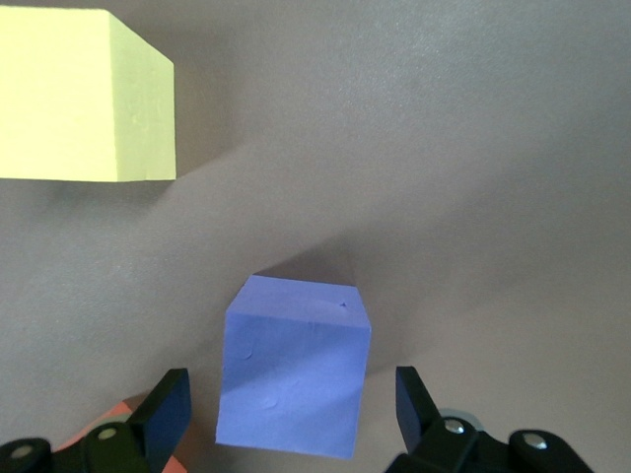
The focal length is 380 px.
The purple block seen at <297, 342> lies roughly 0.019 m from the fingertips.
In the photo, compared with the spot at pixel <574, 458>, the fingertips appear higher.
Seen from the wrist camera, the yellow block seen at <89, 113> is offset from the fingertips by 0.073 m left.
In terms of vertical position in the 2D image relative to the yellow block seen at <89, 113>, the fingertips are further down.
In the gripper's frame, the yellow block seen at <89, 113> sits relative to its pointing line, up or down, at 0.108 m up.
